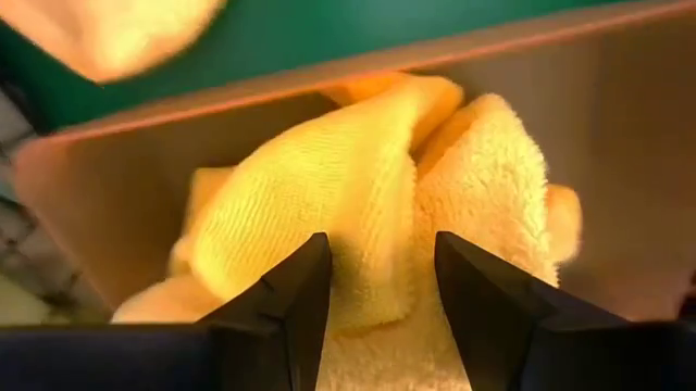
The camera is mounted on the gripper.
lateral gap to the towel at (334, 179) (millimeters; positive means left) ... +14
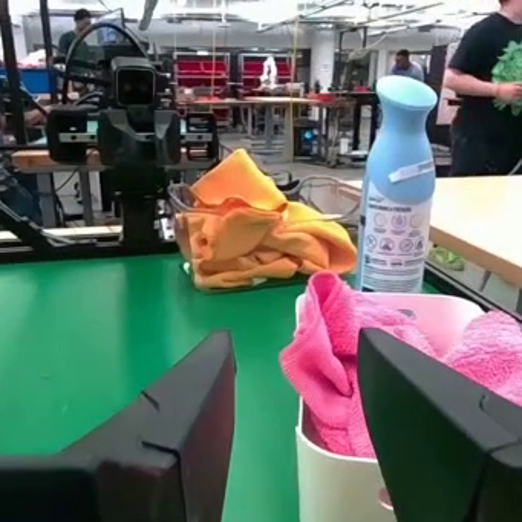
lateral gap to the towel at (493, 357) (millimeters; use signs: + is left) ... -122
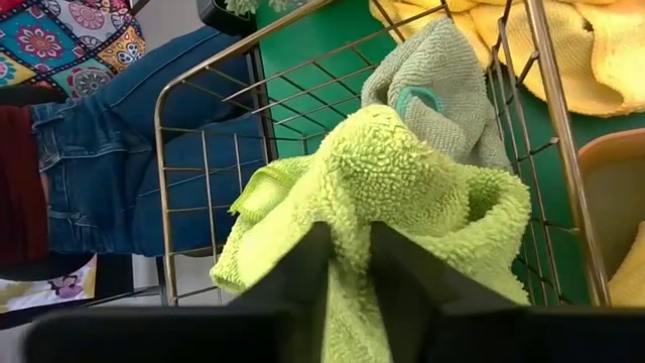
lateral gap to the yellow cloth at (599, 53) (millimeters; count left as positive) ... -131
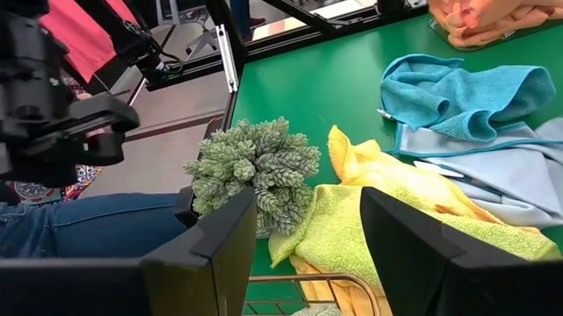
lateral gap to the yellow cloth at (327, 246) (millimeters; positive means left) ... -38
